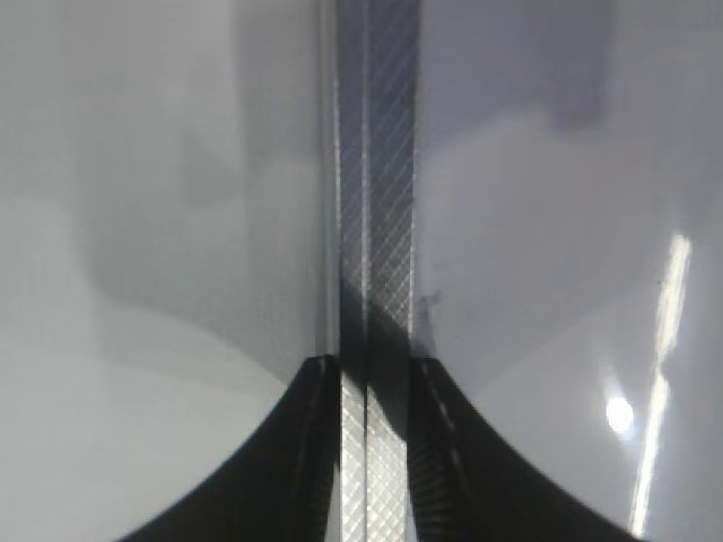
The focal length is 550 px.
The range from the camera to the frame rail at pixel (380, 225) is 11.7 centimeters.
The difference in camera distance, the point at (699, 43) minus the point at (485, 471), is 4.4 centimeters.
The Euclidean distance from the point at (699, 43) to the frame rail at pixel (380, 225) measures 7.9 centimeters.
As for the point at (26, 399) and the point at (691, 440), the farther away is the point at (691, 440).
